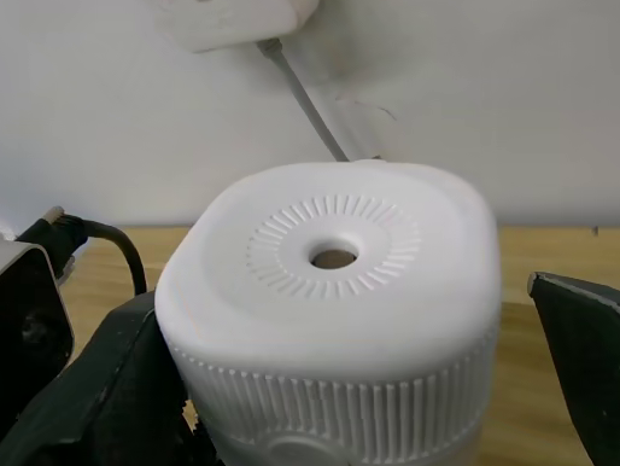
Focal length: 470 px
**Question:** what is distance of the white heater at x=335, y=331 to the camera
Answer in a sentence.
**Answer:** From the viewpoint of this photo, the white heater at x=335, y=331 is 0.063 m away.

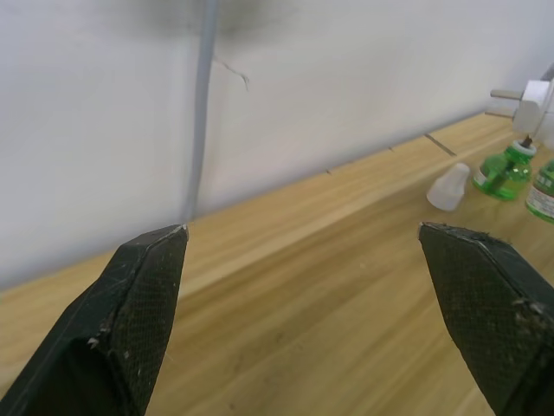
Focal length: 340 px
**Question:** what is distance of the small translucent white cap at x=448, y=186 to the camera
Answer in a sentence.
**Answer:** From the viewpoint of this photo, the small translucent white cap at x=448, y=186 is 0.301 m away.

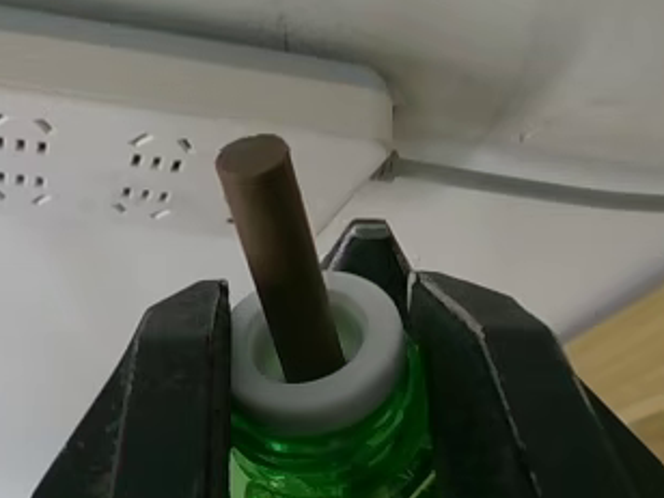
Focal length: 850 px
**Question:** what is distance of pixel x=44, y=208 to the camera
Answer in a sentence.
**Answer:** From the viewpoint of this photo, pixel x=44, y=208 is 0.285 m away.

